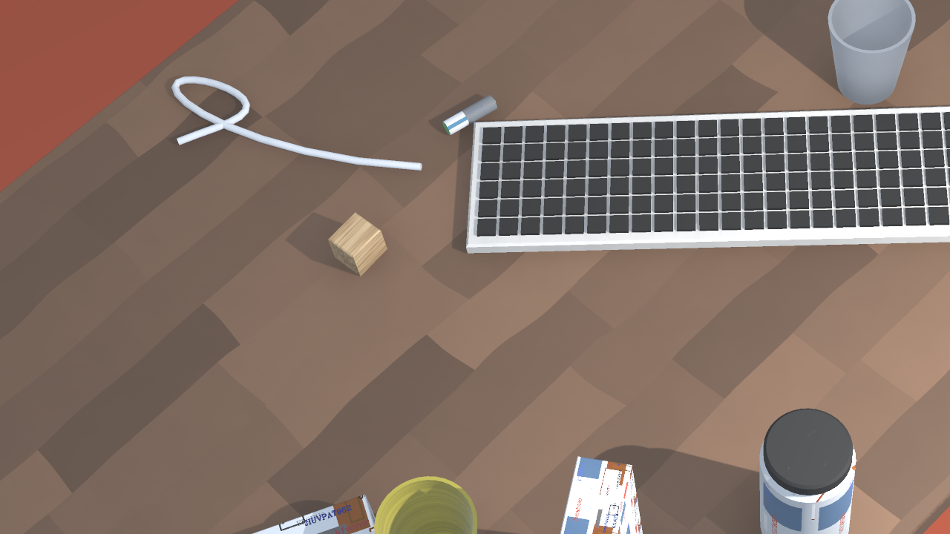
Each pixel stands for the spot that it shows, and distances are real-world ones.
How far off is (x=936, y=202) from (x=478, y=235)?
38.6 centimetres

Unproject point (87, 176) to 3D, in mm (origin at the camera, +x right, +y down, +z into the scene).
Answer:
(-355, -83, 1690)

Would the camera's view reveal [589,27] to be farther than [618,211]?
Yes

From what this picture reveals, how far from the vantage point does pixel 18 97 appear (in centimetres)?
257.2

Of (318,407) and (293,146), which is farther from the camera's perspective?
(293,146)

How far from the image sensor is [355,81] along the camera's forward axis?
1.703m

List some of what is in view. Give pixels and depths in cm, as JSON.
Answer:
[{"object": "cup", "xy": [870, 33], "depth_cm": 160.8}, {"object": "block", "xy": [358, 244], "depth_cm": 157.4}]

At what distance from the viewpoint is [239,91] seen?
1708 mm

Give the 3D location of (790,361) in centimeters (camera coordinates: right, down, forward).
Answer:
(25.7, 7.7, 150.0)

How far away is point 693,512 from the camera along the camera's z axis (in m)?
1.447

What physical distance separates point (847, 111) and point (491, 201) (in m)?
0.318

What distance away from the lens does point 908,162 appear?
1559mm

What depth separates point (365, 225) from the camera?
62.29 inches

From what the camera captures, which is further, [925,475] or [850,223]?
[850,223]

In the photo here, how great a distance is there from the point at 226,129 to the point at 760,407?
55.7cm

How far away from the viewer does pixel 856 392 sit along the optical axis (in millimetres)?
1479

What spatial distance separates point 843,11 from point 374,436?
21.25 inches

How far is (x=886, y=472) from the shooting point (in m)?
1.442
